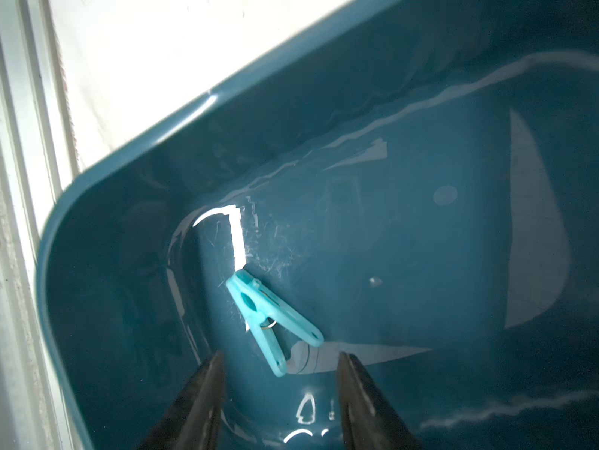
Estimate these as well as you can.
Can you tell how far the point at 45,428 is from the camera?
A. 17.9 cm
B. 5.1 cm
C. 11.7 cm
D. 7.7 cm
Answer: A
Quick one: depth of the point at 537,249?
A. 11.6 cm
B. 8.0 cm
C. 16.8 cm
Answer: A
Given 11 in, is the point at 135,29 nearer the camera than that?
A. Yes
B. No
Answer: A
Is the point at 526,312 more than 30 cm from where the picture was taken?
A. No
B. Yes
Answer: A
